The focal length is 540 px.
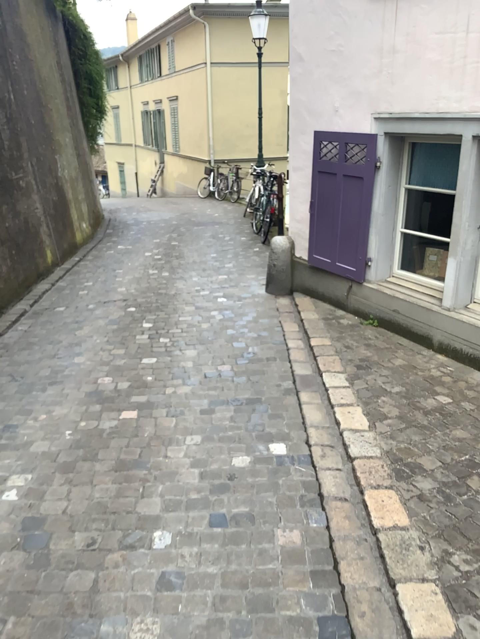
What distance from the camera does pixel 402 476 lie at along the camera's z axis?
238 centimetres

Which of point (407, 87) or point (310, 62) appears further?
point (310, 62)

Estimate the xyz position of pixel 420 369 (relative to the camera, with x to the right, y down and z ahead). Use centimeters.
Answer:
(118, 37, 350)

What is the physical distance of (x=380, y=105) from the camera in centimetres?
382

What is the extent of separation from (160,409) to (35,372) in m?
1.13

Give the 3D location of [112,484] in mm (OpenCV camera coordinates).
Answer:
(-568, 773, 2410)

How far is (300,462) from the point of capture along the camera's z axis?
2559mm

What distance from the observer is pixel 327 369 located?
3502mm

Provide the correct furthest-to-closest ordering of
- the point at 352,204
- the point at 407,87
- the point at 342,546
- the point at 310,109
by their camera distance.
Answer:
1. the point at 310,109
2. the point at 352,204
3. the point at 407,87
4. the point at 342,546

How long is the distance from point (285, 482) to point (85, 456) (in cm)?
99

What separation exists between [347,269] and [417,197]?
2.59 ft

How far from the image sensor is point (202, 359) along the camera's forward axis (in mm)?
3801

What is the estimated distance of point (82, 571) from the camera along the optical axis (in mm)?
1920

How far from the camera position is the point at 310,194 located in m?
4.66

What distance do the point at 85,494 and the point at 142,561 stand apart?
512 millimetres

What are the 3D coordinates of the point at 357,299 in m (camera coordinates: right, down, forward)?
(0.98, -0.11, 4.43)

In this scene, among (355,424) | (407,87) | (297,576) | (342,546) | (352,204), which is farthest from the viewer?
(352,204)

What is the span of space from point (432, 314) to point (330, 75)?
6.82 feet

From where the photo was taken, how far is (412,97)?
140 inches

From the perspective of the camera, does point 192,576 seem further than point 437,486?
No

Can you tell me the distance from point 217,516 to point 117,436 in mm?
840

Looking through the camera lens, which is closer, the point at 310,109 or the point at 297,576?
the point at 297,576

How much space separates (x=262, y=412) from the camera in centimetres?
305
